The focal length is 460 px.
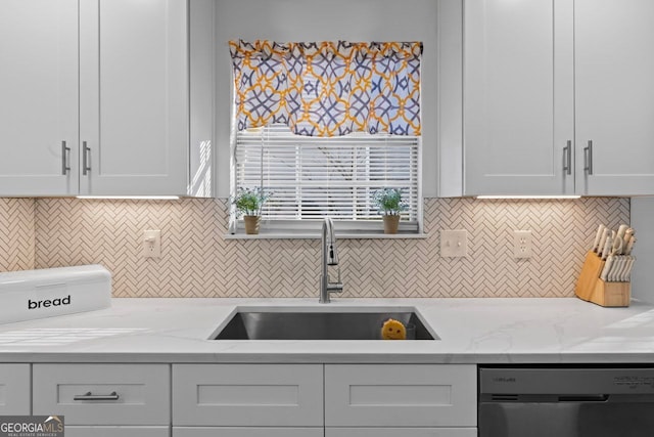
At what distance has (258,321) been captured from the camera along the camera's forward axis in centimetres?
196

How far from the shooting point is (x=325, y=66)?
7.02 feet

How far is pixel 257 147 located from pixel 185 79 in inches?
22.4

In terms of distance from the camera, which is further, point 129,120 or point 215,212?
point 215,212

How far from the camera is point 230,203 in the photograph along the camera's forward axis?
7.02 feet

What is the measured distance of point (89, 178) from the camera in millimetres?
1746

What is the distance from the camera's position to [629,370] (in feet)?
4.42

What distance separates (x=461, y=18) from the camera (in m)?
1.78

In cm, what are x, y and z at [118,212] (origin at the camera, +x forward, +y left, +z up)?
(211, 95, 3)

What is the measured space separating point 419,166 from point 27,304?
1709 mm

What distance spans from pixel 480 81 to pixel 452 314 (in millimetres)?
891

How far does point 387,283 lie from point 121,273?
4.01 feet

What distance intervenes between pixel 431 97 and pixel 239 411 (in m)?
1.55

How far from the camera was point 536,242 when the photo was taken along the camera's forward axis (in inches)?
83.0

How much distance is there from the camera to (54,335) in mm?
1496

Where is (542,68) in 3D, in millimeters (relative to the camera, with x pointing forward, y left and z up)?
(1744, -810, 566)

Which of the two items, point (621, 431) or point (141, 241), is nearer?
point (621, 431)

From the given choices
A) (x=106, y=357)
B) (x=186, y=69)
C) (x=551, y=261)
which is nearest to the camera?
(x=106, y=357)

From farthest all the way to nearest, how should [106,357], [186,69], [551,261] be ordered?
[551,261] → [186,69] → [106,357]

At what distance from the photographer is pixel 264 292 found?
2129mm

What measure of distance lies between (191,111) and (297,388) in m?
1.10

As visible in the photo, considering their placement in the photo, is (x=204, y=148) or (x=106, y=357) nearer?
(x=106, y=357)

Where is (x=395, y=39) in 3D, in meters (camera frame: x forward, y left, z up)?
(2.13, -0.32, 0.82)
